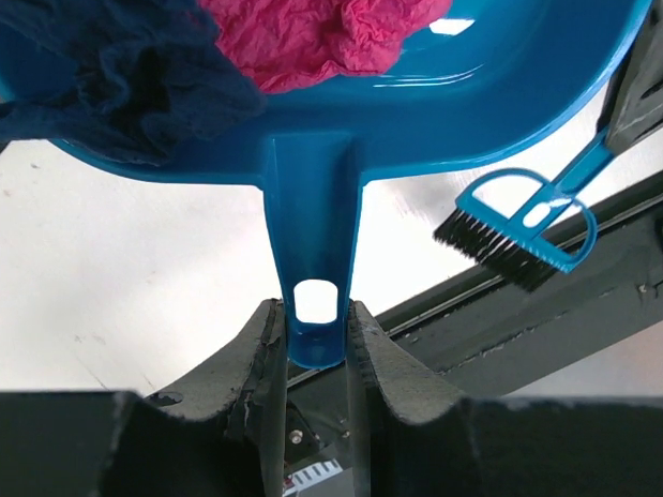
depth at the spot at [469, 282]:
46 cm
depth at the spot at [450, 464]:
4 cm
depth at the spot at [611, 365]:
52 cm
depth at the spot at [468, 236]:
35 cm
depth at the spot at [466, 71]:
11 cm
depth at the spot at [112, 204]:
40 cm
